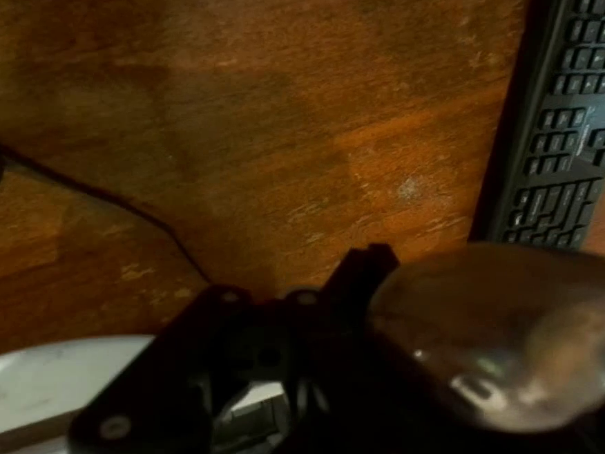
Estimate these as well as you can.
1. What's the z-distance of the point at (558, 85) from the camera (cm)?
Looks like 38.7 cm.
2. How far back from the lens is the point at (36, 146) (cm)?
That's 27.2 cm.
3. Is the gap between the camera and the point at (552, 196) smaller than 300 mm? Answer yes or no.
no
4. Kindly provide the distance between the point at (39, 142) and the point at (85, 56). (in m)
Roughly 0.054 m.
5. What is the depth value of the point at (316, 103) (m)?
Depth: 0.335 m.
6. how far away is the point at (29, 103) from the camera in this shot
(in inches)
Roughly 10.3 in.
